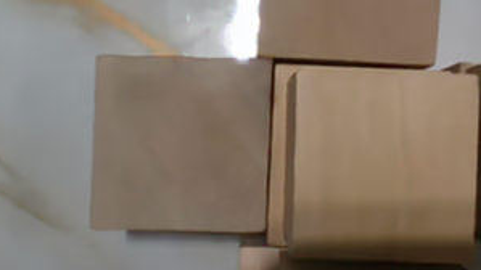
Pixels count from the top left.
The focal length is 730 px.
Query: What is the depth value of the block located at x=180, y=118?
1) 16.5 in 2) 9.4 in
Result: 2
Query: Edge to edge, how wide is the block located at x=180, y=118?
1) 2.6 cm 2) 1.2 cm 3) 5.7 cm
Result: 3
